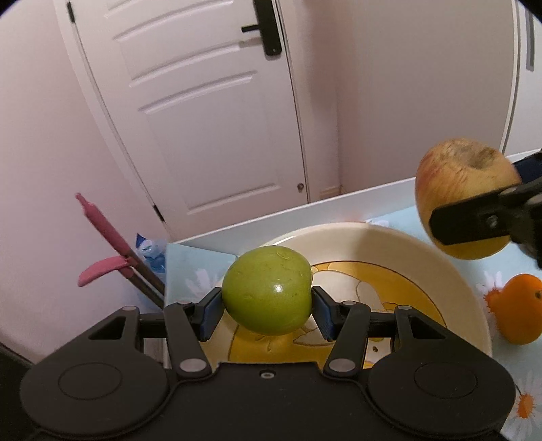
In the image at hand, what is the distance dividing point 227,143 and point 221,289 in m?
1.00

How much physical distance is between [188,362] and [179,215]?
1262mm

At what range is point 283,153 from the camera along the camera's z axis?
1125 millimetres

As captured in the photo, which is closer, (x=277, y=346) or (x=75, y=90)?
(x=277, y=346)

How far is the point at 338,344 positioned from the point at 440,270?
136 mm

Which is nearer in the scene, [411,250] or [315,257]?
[411,250]

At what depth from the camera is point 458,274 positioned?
14.3 cm

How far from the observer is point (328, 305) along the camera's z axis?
0.11 metres

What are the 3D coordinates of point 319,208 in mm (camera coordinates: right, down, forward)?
(44, -23, 218)

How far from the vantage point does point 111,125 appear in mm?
828

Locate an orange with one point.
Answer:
[518,309]

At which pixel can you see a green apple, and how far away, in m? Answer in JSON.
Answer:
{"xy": [268, 290], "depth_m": 0.123}

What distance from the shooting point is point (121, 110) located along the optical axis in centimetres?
80.7

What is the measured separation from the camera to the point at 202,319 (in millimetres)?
105

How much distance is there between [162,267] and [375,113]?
33.91 inches

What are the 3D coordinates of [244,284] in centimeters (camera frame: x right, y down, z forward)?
(-1.3, 2.5, 12.8)

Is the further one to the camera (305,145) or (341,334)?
(305,145)

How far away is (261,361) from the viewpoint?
0.534 ft

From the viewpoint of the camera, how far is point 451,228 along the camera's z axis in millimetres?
93
